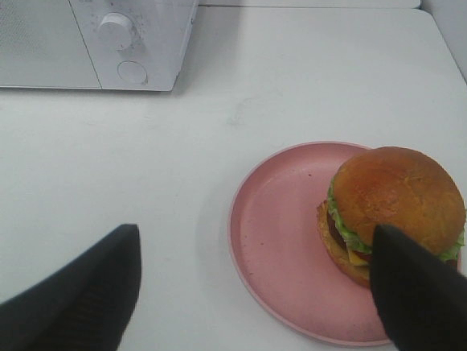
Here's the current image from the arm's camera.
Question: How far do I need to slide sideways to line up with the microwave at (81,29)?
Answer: 19.3 cm left

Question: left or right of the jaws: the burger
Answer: right

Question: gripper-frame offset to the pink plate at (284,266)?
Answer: 3.0 cm right / 16.5 cm down / 20.7 cm forward

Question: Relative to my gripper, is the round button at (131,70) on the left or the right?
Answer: left

